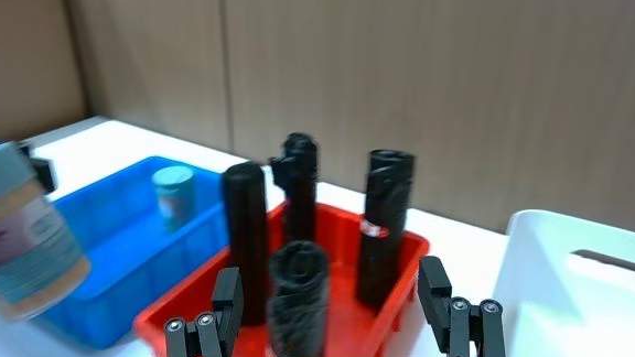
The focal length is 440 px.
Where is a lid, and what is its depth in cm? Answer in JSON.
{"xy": [169, 177], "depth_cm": 52.6}
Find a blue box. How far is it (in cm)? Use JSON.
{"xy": [165, 255], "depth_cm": 43.8}
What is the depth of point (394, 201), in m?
0.413
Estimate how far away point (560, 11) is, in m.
0.466
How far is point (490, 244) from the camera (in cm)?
56.7
